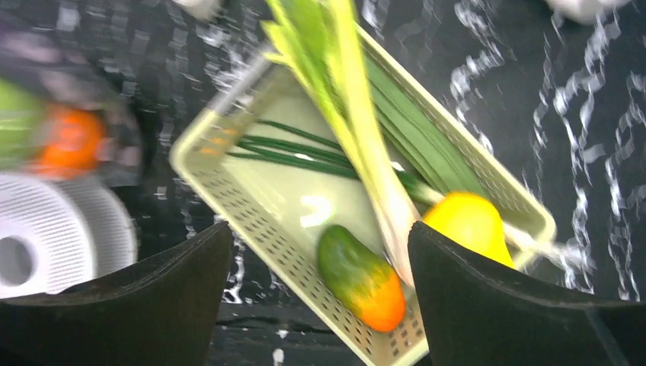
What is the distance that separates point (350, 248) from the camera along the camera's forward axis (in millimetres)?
334

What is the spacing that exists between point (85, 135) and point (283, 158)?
19.4cm

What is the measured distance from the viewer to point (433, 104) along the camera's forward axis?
278 mm

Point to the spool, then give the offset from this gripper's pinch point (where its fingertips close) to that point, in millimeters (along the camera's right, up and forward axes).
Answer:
(53, 232), offset (-285, -30, 198)

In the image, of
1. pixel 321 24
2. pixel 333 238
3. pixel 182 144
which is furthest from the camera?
pixel 333 238

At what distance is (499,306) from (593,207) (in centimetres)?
36.8

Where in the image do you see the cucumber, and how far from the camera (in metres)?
[359,276], 0.323 metres

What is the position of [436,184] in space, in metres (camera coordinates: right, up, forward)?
(0.108, 0.001, 0.316)

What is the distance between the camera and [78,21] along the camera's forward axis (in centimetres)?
39.8

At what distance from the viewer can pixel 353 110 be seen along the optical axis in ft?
0.903

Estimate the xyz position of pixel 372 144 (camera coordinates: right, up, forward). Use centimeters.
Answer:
(4.2, 3.6, 28.3)

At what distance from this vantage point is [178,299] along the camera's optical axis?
9.5 centimetres

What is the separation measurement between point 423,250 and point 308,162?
0.253 meters

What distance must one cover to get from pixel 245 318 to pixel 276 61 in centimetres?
29.8

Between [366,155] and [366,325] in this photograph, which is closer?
[366,155]

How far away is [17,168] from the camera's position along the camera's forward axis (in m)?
0.297

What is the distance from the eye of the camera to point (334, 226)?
34.7 cm

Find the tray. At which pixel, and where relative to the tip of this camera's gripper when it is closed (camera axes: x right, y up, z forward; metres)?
(221,187), offset (-0.105, 0.018, 0.196)

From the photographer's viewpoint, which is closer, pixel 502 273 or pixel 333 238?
pixel 502 273

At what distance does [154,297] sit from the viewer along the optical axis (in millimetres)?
81
